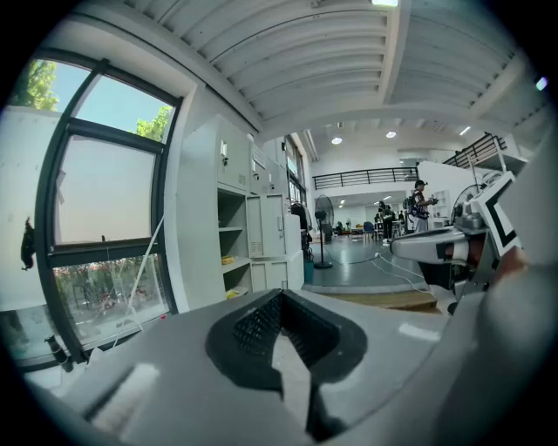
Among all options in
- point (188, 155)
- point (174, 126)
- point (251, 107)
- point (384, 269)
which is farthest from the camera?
point (384, 269)

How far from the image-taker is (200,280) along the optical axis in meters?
0.657

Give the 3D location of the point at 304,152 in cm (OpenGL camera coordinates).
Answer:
(109.0, 323.1, -541.9)

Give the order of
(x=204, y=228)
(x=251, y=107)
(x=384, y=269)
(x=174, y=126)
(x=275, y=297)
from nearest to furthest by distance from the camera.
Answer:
(x=275, y=297) → (x=204, y=228) → (x=174, y=126) → (x=251, y=107) → (x=384, y=269)

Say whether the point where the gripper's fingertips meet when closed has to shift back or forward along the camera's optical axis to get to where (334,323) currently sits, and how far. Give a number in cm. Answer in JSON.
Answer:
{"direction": "back", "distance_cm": 5.5}

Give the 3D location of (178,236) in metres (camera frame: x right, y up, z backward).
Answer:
(-0.682, -0.079, -0.751)

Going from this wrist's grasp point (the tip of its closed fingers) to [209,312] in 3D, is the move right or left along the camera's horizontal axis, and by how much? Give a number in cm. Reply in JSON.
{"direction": "left", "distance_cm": 4.9}

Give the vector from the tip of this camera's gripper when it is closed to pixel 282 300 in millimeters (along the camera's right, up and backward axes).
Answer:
(-6, -9, 12)

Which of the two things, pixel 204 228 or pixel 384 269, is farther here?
pixel 384 269

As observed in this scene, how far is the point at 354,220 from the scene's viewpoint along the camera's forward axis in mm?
5195

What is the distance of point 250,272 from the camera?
848 millimetres

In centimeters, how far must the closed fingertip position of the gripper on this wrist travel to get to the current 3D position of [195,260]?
76.0

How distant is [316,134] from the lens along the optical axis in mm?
4925

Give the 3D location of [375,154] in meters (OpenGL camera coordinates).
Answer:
(4.079, 3.024, -4.541)

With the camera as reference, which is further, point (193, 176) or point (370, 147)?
point (370, 147)

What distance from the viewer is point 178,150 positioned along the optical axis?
0.782 m

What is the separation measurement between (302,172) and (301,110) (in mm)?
3879

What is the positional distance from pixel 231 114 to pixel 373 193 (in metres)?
5.811

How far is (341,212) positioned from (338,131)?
3.555 metres

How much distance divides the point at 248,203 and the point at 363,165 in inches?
234.88

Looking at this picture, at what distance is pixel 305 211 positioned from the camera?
9.852 feet

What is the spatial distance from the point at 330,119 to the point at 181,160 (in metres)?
1.935

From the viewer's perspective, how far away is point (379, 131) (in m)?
4.305

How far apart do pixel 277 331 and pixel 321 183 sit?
6146 mm

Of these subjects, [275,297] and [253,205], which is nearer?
[275,297]

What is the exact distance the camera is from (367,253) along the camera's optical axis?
282.4 centimetres

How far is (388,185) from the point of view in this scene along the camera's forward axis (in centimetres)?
456.2
